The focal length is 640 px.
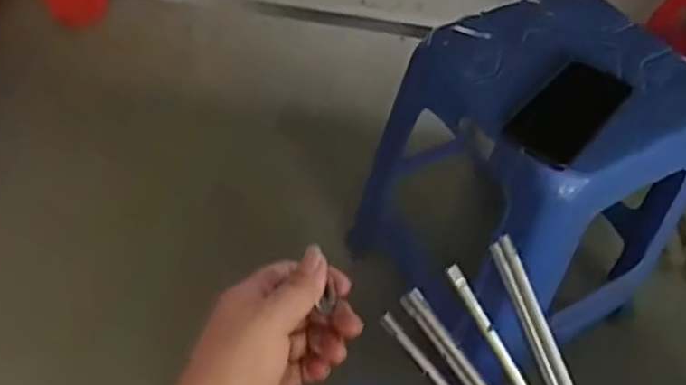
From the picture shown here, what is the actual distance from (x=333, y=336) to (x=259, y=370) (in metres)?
0.079

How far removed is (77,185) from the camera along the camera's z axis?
4.845 feet

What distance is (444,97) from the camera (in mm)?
741

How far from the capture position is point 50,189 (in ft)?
4.742

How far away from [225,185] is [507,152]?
1.091 m

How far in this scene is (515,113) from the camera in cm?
65.7

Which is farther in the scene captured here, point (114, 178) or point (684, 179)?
point (114, 178)

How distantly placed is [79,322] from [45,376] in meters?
0.134

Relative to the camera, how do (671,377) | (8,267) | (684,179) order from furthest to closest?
(8,267)
(671,377)
(684,179)

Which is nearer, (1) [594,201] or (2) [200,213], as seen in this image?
(1) [594,201]

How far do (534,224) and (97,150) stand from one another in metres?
1.138

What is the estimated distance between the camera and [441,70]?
2.437 ft

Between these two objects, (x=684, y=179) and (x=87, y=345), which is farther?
(x=87, y=345)

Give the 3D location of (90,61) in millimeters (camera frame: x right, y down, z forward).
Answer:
(-556, -288, 1417)

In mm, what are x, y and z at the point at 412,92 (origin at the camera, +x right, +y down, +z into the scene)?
(86, -123, 788)

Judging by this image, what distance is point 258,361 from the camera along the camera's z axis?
34.0 centimetres

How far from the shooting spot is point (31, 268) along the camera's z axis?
4.726 feet

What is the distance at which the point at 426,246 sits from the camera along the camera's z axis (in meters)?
0.959

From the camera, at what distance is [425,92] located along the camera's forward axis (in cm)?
76.4

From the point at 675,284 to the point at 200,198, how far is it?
1085 mm

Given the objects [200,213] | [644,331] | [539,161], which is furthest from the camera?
[200,213]

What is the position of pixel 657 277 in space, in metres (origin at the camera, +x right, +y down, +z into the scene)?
(0.536, 0.144, 1.083)

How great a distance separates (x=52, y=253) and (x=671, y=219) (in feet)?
4.158
